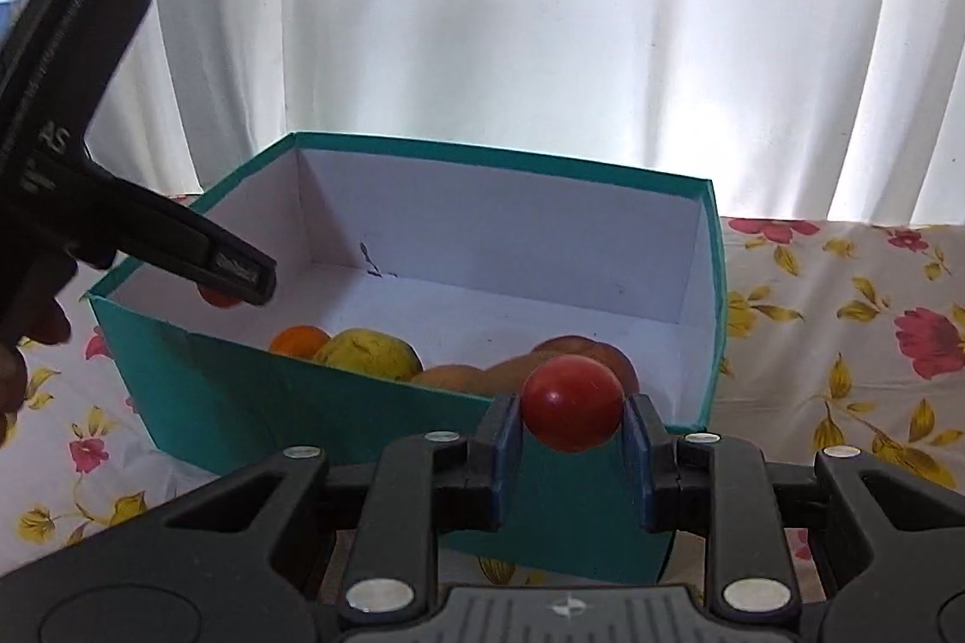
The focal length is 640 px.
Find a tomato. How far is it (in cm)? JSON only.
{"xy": [570, 397], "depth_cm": 12.5}
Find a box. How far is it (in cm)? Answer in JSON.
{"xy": [471, 254], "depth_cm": 43.2}
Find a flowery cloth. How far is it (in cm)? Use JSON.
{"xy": [943, 351], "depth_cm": 41.0}
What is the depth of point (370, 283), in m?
0.447
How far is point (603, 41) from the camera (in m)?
0.482
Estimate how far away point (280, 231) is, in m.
0.415
